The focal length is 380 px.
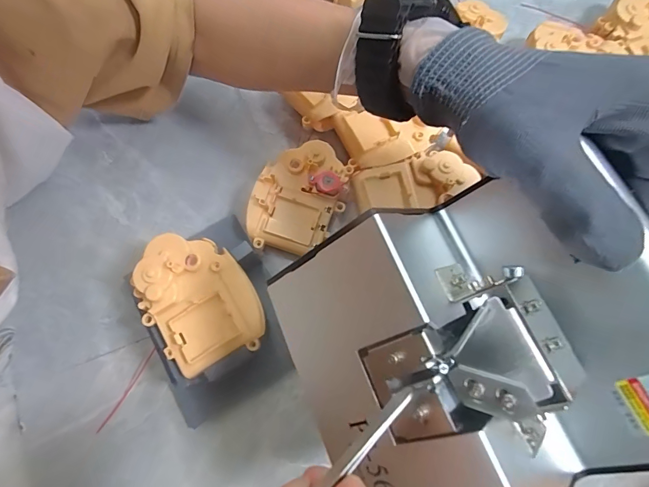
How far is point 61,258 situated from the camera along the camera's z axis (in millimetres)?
326

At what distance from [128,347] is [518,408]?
29.2cm

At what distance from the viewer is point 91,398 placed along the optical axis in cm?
29.9

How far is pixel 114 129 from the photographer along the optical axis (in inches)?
14.18

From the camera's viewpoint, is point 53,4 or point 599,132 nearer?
point 599,132

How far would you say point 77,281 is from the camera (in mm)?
320

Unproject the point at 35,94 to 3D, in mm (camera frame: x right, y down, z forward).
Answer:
(-203, -105, 256)

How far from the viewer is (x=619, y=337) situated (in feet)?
0.492

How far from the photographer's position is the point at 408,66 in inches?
7.37

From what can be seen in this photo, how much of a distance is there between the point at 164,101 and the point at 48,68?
0.088 meters

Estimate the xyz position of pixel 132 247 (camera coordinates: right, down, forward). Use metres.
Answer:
(-0.171, 0.003, 0.329)

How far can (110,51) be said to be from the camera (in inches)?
9.43

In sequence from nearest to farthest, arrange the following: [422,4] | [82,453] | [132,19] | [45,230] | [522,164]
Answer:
1. [522,164]
2. [422,4]
3. [132,19]
4. [82,453]
5. [45,230]

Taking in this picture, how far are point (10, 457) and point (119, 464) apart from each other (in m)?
0.082

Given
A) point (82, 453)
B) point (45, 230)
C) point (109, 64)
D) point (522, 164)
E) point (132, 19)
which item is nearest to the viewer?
point (522, 164)

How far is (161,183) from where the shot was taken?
34.6 cm

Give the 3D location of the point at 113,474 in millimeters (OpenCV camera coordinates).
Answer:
(-160, 174, 279)

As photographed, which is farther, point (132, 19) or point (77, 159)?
point (77, 159)

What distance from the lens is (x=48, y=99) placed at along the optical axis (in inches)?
10.40

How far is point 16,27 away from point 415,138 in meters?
0.283

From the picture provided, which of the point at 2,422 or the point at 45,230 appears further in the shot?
the point at 45,230

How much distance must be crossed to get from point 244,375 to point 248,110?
0.244 meters
